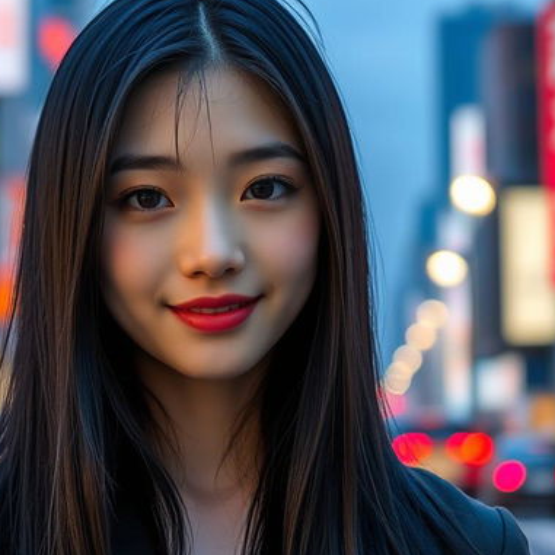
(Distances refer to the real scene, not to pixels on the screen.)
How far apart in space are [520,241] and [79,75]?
61.2m

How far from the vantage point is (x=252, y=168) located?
188 centimetres

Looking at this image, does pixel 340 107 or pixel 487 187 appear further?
pixel 487 187

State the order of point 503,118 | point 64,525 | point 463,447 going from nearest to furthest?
point 64,525
point 463,447
point 503,118

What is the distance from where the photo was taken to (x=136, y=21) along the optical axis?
1941 mm

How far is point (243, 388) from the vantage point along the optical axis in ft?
6.76

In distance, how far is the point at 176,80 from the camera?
6.20 feet

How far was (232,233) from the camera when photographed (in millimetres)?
1858

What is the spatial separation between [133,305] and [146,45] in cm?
34

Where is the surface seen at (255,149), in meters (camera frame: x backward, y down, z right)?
(-1.88, -0.16, -0.03)

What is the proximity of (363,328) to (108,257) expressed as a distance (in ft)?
1.19

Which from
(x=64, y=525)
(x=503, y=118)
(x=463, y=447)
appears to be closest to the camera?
(x=64, y=525)

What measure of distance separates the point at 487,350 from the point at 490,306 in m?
2.03

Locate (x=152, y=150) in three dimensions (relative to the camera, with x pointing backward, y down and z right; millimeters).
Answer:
(-1869, -161, -159)

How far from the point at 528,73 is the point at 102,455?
2295 inches

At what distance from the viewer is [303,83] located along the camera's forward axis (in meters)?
1.91

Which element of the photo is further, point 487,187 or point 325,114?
point 487,187

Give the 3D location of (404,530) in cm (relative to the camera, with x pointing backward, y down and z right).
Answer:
(-197, 34, 17)

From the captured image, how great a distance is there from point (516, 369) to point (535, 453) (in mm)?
52062

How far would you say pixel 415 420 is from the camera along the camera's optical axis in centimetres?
2562

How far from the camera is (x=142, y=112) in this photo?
189 cm

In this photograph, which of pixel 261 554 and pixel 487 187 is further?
pixel 487 187

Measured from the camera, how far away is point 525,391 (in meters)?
67.9
